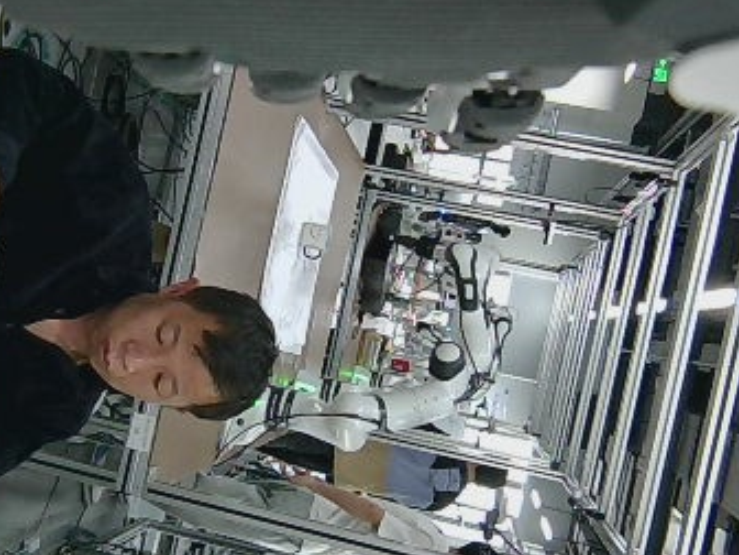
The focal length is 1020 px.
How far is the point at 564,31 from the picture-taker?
0.106 metres

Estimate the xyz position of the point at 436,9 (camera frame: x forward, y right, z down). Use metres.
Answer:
(0.103, 0.007, -0.026)

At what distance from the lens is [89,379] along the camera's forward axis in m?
1.294

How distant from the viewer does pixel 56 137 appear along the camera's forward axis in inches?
47.71

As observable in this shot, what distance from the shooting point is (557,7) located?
10.2 centimetres

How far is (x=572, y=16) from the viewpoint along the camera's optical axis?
10.4 centimetres

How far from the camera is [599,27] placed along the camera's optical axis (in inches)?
4.14

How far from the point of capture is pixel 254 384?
1220mm

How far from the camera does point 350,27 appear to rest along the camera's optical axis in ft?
0.348

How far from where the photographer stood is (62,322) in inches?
50.11
